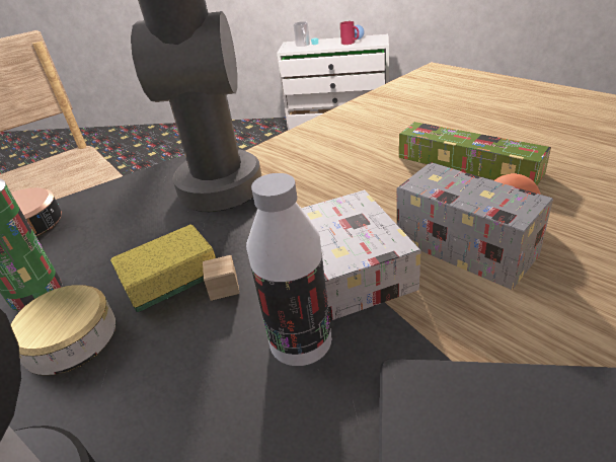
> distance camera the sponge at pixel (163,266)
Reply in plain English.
46cm, roughly.
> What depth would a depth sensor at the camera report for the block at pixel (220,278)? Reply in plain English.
Maybe 45cm.
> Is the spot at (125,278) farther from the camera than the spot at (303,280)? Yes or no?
yes
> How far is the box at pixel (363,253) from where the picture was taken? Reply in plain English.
Its depth is about 42cm.
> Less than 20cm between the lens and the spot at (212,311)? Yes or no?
no
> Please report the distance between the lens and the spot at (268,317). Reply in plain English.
Close to 37cm.
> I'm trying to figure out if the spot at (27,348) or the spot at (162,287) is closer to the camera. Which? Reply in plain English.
Going with the spot at (27,348).
